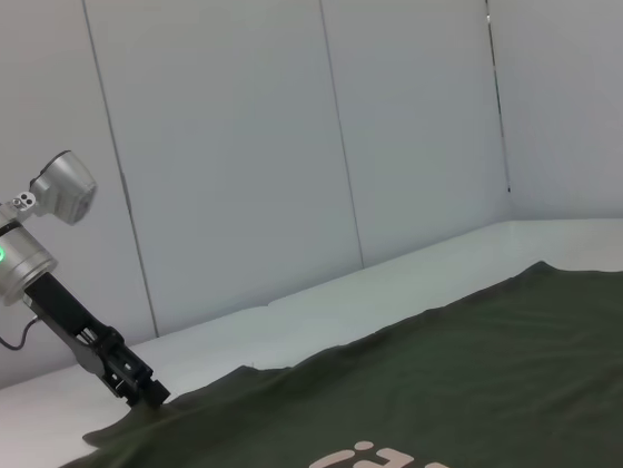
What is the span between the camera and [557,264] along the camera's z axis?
938 mm

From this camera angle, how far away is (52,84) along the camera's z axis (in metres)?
0.90

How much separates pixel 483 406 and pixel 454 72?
3.044ft

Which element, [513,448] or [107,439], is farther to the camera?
[107,439]

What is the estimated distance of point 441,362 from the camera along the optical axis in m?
0.62

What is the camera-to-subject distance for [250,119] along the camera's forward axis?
1.07 m

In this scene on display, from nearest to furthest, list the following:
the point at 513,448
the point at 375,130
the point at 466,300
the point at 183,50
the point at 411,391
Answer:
1. the point at 513,448
2. the point at 411,391
3. the point at 466,300
4. the point at 183,50
5. the point at 375,130

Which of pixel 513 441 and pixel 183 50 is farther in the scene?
pixel 183 50

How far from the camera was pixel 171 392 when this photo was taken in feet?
2.26

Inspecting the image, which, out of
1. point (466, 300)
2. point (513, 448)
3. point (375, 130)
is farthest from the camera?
point (375, 130)

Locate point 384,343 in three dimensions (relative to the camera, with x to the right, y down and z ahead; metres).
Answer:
(0.077, 0.115, 0.706)

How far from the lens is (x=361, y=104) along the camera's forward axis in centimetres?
119.5

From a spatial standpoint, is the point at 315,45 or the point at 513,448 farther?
the point at 315,45

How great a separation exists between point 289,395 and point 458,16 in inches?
37.90

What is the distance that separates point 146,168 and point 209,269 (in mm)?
176

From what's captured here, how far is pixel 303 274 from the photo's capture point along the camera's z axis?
1.12 metres

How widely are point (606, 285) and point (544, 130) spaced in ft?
1.94

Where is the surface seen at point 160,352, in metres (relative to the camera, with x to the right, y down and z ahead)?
(-0.192, 0.151, 0.859)

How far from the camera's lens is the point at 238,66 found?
1058 mm

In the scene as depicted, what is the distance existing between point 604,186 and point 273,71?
24.50 inches

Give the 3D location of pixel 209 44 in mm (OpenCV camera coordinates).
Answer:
(-154, -287, 1030)

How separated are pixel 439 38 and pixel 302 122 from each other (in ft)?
1.18

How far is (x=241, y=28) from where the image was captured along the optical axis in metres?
1.06
